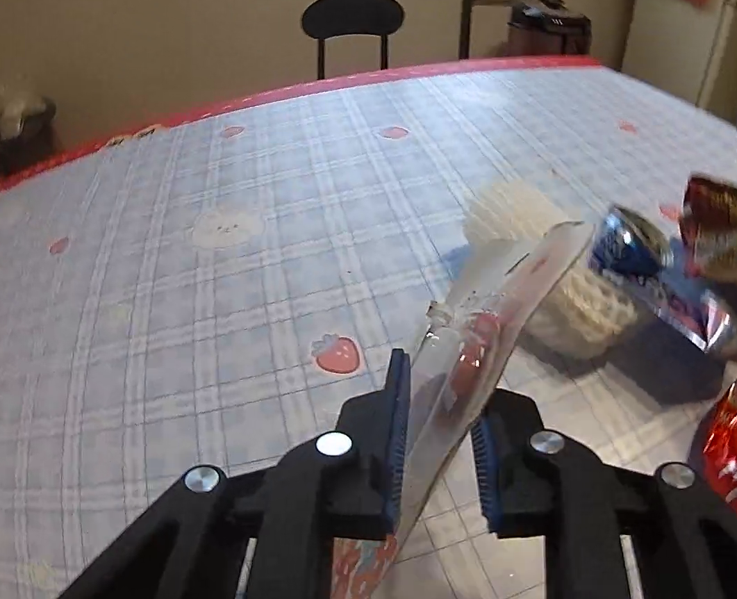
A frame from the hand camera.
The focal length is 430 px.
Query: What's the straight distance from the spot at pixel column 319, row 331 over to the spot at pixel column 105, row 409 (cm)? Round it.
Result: Approximately 15 cm
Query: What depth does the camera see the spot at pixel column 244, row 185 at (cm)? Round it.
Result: Approximately 35 cm
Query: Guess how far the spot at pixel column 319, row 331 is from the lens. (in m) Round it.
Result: Approximately 0.25 m
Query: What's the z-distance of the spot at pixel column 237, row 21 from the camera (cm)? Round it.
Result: Approximately 97 cm
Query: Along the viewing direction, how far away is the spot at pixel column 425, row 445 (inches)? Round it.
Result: Approximately 4 in
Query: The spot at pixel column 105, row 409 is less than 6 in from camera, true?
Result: No
